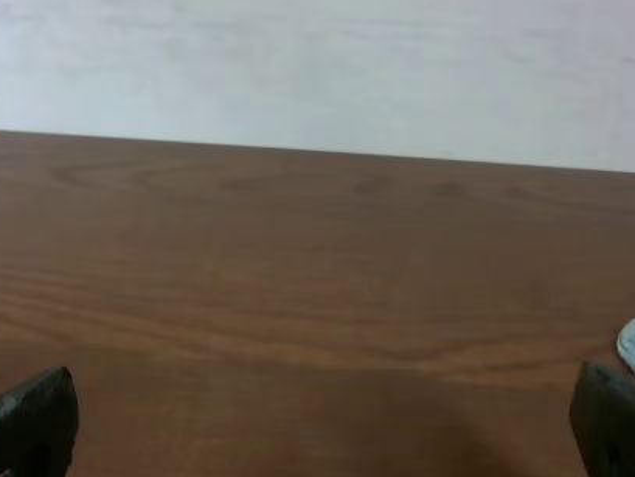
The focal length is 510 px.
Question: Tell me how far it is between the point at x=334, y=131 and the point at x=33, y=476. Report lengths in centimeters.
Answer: approx. 54.5 centimeters

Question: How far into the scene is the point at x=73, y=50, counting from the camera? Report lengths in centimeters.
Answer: approx. 57.6 centimeters

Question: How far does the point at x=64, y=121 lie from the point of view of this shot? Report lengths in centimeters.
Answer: approx. 62.6 centimeters

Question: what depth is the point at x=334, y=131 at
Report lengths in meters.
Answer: approx. 0.599 meters

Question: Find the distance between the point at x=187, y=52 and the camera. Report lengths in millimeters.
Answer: approx. 564 millimeters

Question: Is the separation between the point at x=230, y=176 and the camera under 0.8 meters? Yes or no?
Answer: yes

